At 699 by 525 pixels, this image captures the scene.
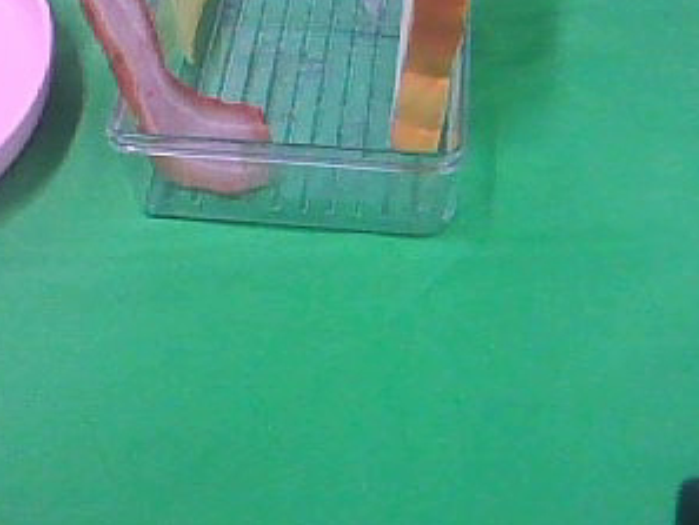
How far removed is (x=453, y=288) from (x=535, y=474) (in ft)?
0.264

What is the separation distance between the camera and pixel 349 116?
495 mm

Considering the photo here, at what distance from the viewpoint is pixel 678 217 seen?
18.18 inches

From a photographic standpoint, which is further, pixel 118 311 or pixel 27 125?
pixel 27 125

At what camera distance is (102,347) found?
41.9 centimetres

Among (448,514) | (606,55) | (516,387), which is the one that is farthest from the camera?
(606,55)

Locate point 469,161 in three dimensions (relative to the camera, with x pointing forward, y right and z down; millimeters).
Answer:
(479, 49, -41)

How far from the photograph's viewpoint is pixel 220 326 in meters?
0.426

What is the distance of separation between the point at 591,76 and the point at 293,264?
16.4cm

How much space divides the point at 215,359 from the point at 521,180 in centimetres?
14.6

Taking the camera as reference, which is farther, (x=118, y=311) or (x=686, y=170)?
(x=686, y=170)

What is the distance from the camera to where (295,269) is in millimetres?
442

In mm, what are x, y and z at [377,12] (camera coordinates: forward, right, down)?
(538, 13, -114)

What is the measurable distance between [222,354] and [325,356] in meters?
0.037

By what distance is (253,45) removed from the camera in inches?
20.61

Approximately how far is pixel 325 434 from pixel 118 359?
0.263 feet

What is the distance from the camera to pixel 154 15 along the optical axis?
19.65 inches

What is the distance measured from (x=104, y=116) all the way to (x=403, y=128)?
127 mm

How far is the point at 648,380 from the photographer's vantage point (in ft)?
1.357

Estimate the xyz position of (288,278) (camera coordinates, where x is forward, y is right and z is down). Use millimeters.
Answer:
(440, -23, 6)

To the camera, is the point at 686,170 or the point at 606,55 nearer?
the point at 686,170

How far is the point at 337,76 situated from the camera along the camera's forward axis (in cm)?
51.1

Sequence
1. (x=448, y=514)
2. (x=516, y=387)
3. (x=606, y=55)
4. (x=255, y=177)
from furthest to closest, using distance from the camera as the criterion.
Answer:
(x=606, y=55) > (x=255, y=177) > (x=516, y=387) > (x=448, y=514)
